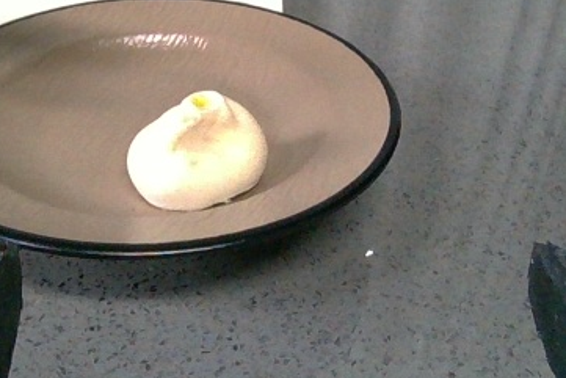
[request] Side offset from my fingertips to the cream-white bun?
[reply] 1.4cm to the left
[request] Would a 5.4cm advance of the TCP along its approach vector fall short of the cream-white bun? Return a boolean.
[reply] True
